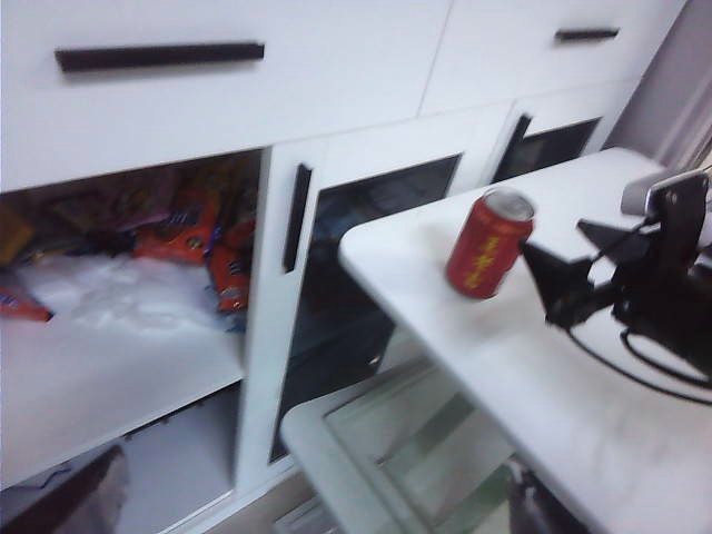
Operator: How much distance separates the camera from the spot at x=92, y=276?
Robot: 80.7 cm.
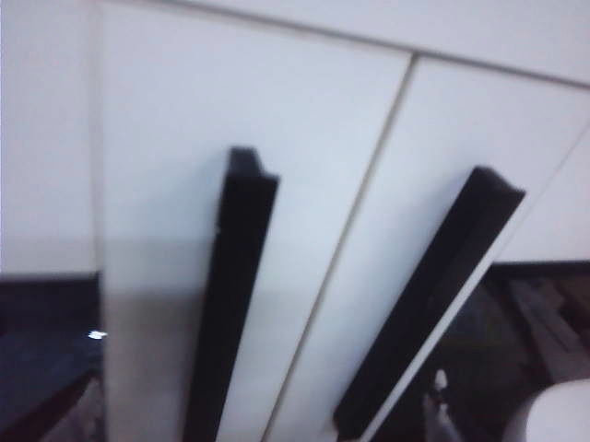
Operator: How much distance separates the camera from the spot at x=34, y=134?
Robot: 9.2 cm.
